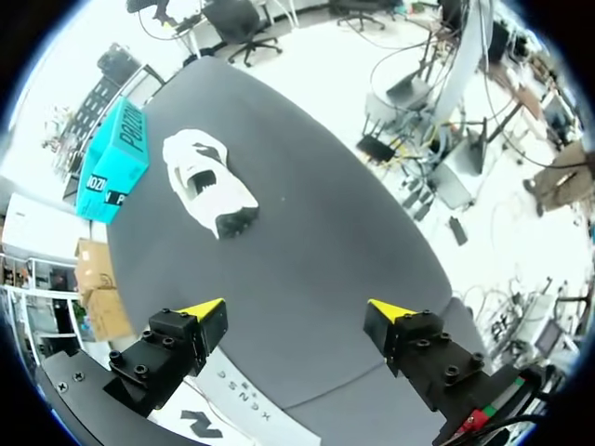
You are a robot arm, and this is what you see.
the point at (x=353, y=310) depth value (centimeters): 26.3
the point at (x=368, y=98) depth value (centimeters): 85.8
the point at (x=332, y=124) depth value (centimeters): 115.4
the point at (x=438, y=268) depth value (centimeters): 24.7
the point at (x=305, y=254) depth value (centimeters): 29.5
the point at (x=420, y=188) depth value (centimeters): 85.1
